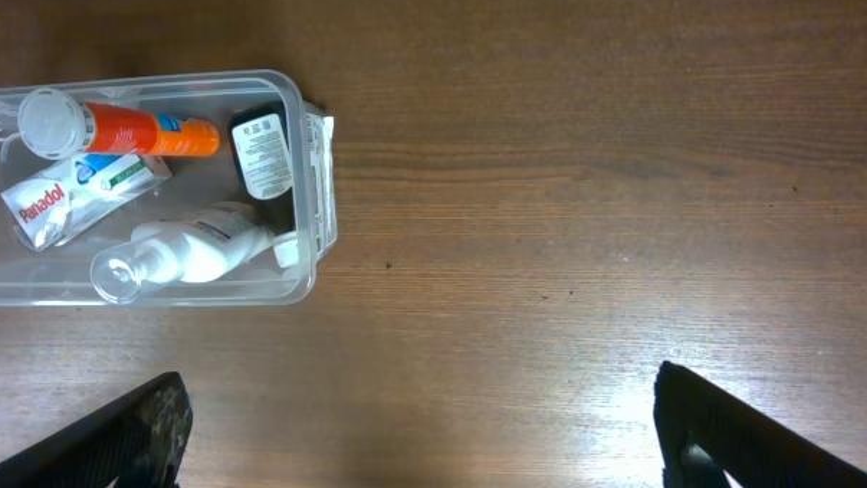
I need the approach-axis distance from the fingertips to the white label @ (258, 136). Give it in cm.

Approx. 24.1 centimeters

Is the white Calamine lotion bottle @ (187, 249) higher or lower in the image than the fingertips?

Higher

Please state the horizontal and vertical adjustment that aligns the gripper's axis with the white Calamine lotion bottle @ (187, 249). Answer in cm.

12.5 centimeters to the left and 5.2 centimeters down

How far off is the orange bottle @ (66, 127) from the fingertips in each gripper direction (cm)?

16.7 centimeters to the left, 2.1 centimeters up and 15.5 centimeters forward

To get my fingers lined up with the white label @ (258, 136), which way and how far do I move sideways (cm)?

10.0 centimeters to the left

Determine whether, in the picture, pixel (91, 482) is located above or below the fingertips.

Below

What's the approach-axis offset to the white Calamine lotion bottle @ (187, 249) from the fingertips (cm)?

Approx. 16.6 centimeters

